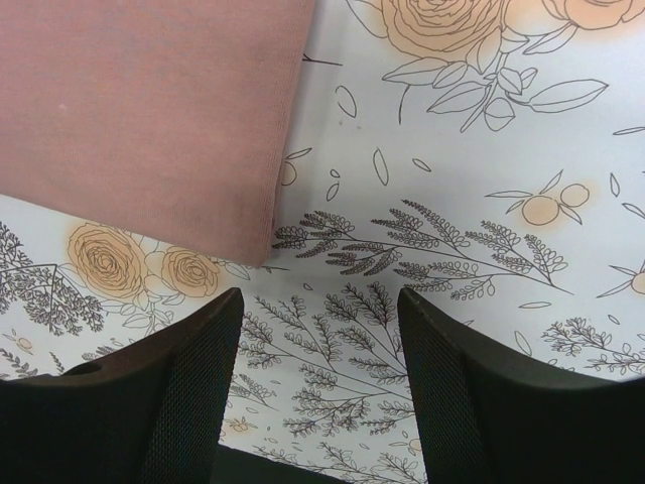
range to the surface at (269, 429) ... 21.1 centimetres
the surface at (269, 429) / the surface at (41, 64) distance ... 19.2 centimetres
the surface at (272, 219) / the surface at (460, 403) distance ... 9.6 centimetres
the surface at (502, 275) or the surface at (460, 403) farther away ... The surface at (502, 275)
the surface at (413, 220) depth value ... 14.2 centimetres
